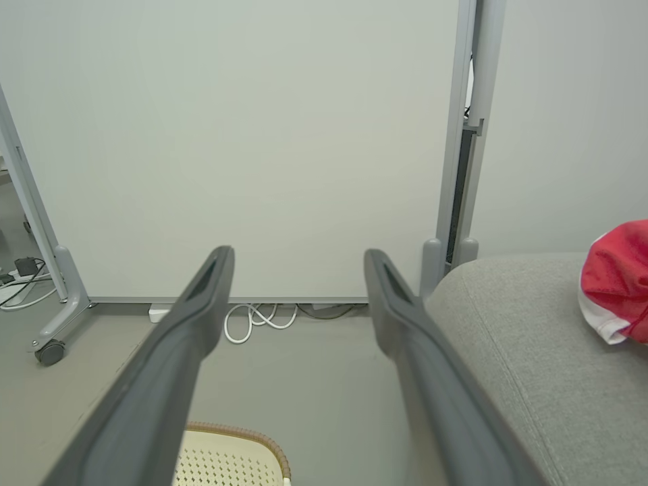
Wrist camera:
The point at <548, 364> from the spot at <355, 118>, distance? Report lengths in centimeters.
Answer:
53.3
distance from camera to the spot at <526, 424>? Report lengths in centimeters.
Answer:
27.1
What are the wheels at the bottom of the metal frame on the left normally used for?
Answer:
They let the frame be rolled from place to place.
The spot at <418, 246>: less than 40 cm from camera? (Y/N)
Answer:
N
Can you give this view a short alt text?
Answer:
A gripper faces a white panel on a wheeled frame, beside grey upholstery holding a bundle of red and white cloth.
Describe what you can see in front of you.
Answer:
Between two grey gripper fingers there are large white panels on metal frames, cables on a grey floor, the edge of a cream perforated basket-like item, and a grey upholstered surface with red and white fabric on it.
